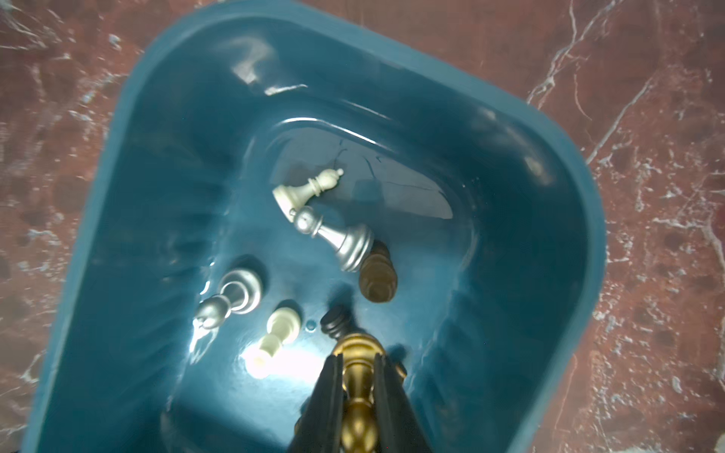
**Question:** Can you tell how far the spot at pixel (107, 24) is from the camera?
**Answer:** 145 millimetres

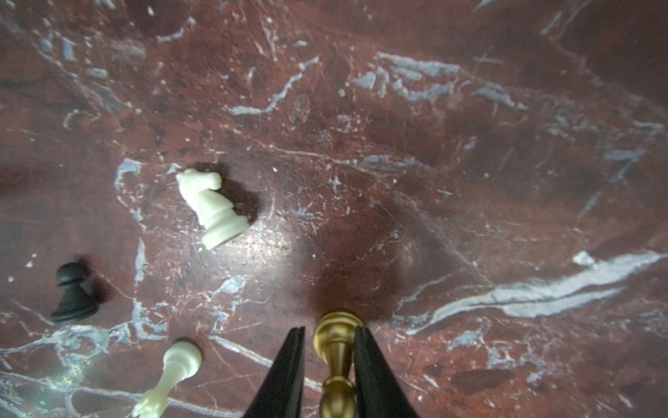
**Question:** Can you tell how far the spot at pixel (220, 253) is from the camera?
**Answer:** 106 millimetres

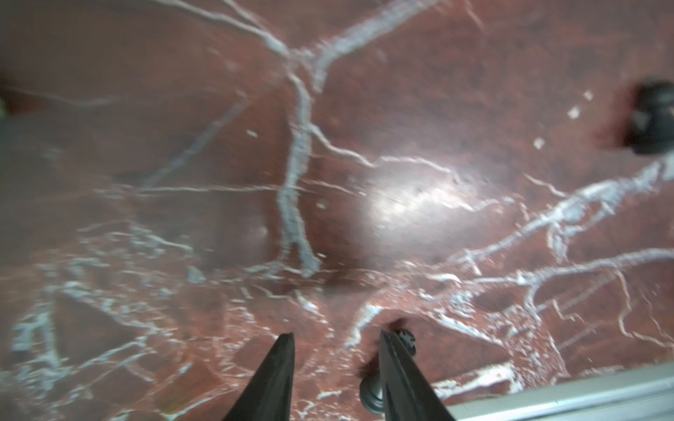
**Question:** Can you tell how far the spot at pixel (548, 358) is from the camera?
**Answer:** 148 millimetres

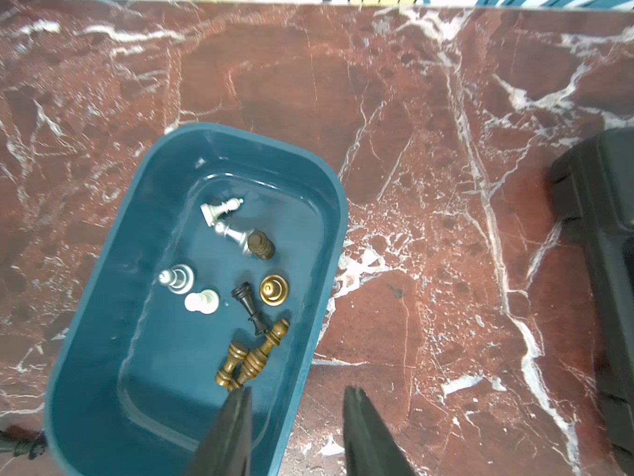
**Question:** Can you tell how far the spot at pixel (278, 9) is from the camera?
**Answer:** 334 millimetres

